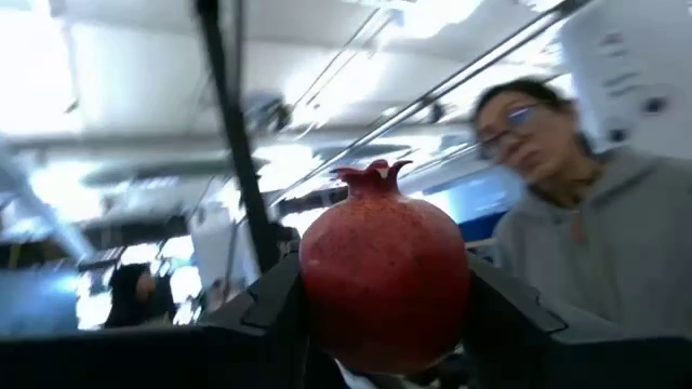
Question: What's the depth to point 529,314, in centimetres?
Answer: 6.4 centimetres

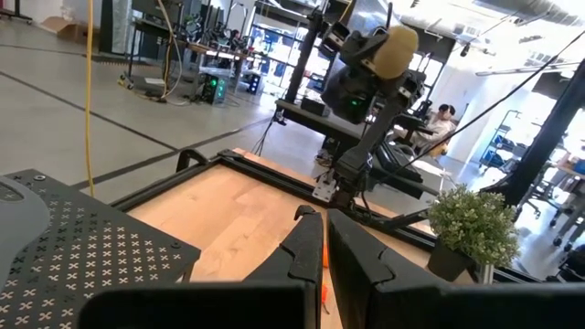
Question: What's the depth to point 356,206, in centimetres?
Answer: 83.0 centimetres

